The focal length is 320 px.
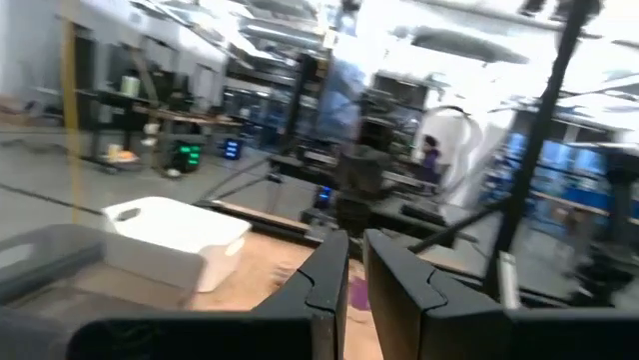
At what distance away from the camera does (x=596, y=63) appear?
396.5 cm

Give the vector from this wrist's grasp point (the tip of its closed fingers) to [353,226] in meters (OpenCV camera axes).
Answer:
(0.068, 0.087, 0.686)

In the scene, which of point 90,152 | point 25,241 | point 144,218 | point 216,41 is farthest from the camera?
point 216,41

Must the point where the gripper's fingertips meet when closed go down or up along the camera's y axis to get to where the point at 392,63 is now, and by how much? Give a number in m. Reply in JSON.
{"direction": "up", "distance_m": 1.637}

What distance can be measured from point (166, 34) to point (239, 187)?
2364mm

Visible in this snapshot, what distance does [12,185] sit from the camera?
2814 millimetres

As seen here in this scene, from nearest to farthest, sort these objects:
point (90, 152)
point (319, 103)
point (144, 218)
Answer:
point (144, 218) → point (319, 103) → point (90, 152)

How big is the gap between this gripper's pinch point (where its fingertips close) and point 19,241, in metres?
0.418

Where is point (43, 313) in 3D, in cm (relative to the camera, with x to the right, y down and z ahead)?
(-30.9, 14.4, 35.5)

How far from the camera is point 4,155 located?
3.534 m

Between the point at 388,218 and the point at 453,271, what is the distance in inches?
12.23

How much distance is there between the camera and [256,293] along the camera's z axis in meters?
0.509

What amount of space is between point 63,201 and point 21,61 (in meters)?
2.465

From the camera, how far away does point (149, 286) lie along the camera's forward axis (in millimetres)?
439

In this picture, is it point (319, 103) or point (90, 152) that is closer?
point (319, 103)

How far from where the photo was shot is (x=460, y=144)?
436.1 centimetres

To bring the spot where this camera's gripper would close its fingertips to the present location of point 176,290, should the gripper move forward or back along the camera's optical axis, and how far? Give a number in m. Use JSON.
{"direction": "forward", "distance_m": 0.335}

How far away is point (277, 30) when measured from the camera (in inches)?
185.36

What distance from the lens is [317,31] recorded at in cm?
468.2

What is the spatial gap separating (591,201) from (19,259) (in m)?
5.449

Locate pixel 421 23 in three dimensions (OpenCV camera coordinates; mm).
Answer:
(1302, -2085, 4199)

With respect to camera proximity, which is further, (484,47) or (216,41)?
(216,41)

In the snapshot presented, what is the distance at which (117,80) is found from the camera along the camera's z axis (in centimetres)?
393.8

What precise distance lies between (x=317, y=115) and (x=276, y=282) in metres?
0.786

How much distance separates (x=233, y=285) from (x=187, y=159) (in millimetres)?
4381

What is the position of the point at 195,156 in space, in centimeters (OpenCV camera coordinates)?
(-181.0, -38.1, 460.0)

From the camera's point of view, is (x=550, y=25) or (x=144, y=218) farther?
(x=550, y=25)
